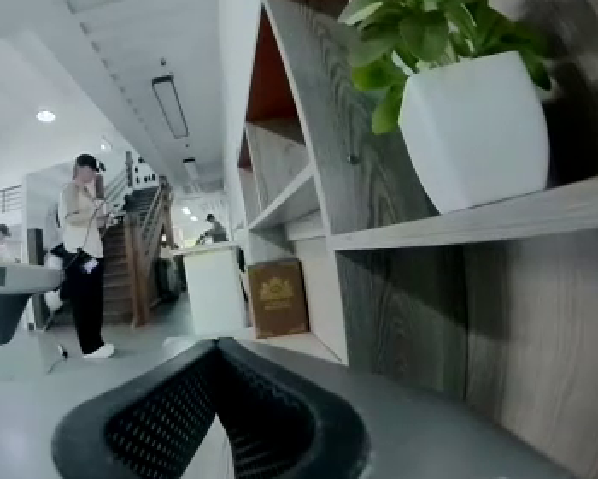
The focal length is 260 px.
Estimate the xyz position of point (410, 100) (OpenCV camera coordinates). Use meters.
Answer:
(0.062, -0.070, 0.126)

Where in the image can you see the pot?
[475,124]

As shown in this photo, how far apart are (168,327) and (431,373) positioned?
2.607m

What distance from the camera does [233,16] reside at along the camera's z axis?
1041 mm

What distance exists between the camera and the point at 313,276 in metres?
0.695

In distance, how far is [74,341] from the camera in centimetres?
175.1

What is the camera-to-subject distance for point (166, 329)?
2240 mm

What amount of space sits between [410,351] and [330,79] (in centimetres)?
25.3

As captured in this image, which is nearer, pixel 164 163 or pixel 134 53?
pixel 134 53

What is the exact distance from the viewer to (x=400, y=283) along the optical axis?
8.96 inches

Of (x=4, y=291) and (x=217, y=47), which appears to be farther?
(x=217, y=47)

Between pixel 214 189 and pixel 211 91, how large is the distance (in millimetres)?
2738

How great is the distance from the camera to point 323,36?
0.225 meters

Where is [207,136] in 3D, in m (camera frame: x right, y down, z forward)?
(-1.346, -1.602, 3.590)

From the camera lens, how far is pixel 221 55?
6.210 ft

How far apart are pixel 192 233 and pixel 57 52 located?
13.160 feet

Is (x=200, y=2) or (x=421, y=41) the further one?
(x=200, y=2)

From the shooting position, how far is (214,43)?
187.7 centimetres
